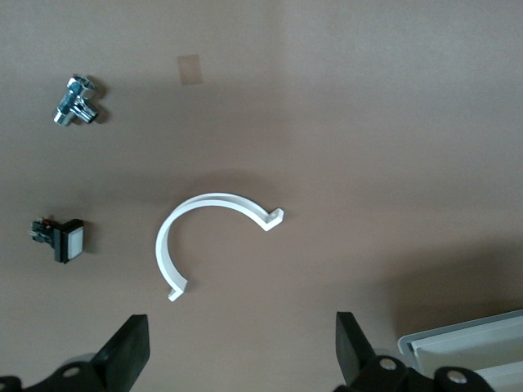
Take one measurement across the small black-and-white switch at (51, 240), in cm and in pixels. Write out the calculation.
True size ~ 6.1 cm
Opposite edges: (34, 240), (82, 241)
Size in the image = sqrt((82 - 34)**2 + (241 - 240)**2) = 48 px
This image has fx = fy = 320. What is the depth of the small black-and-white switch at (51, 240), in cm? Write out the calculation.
Distance from the camera = focal length * true size / size in the image = 320 * 6.1 / 48 = 40.7 cm
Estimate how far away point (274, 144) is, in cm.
36.6
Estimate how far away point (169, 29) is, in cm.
32.2
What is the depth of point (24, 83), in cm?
34.8
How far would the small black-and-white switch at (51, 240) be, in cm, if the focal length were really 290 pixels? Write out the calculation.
Distance from the camera = focal length * true size / size in the image = 290 * 6.1 / 48 = 36.9 cm
